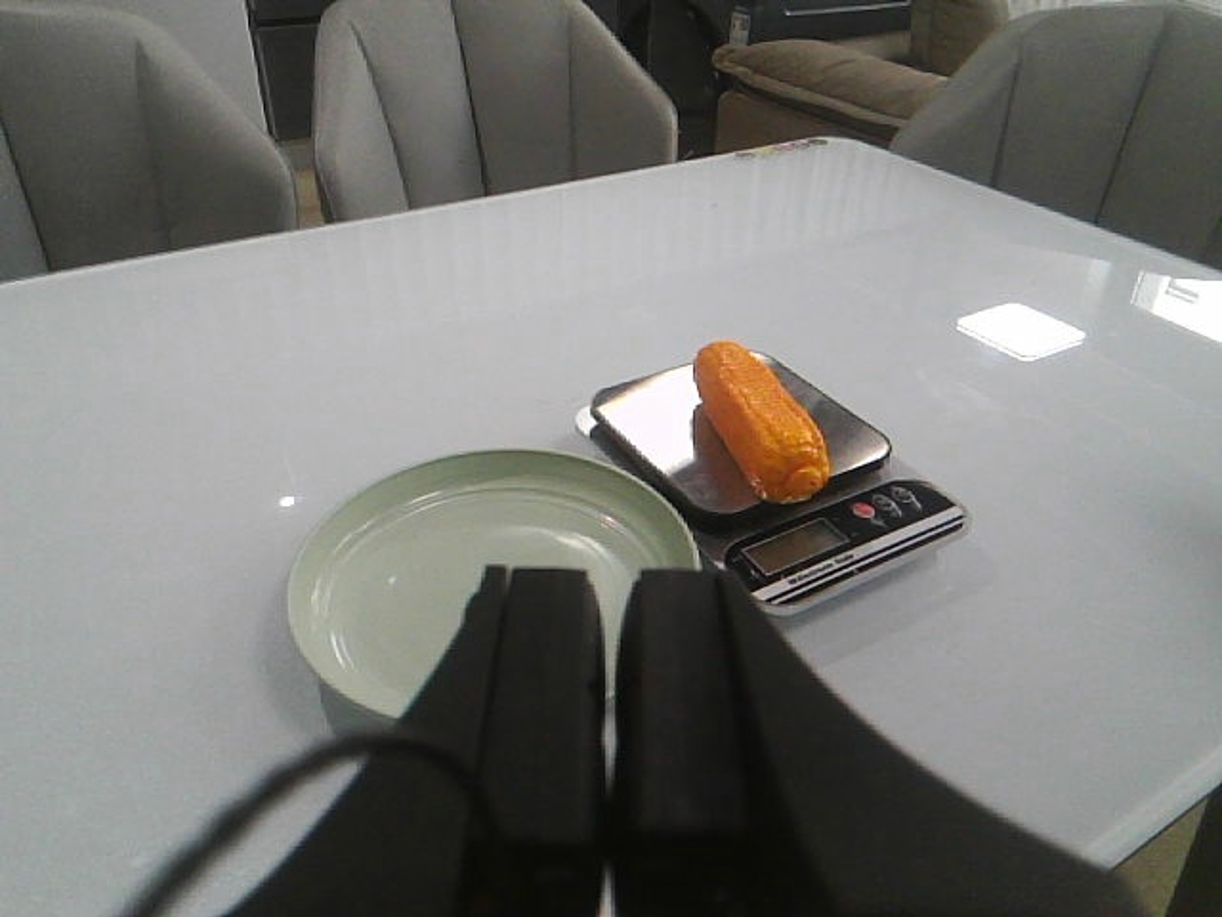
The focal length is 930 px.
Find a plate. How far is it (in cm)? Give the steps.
Position in the image: (384, 577)
Edges: (288, 606), (694, 544)
Apparent size = sqrt((694 - 288)**2 + (606 - 544)**2) = 411 px
True size ~ 19.6 cm
Depth = focal length * true size / apparent size = 930 * 19.6 / 411 = 44.4 cm
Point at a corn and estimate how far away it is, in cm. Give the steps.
Position in the image: (770, 434)
Edges: (723, 443), (792, 399)
Apparent size = sqrt((792 - 723)**2 + (443 - 399)**2) = 82 px
True size ~ 4.4 cm
Depth = focal length * true size / apparent size = 930 * 4.4 / 82 = 49.9 cm
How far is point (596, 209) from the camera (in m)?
0.970
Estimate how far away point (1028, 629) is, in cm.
46.9
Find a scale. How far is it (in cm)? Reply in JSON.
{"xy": [804, 553], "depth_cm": 47.5}
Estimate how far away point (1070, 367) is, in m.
0.696
